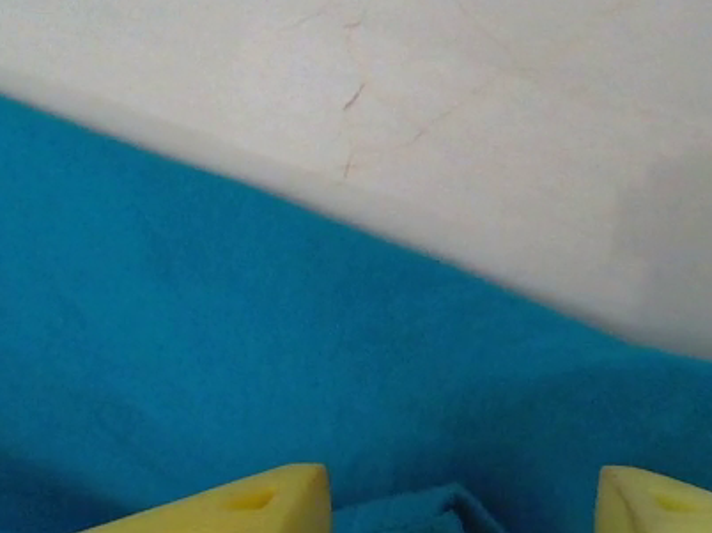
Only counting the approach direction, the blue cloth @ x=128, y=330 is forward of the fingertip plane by 54 mm.
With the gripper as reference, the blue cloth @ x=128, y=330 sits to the left.
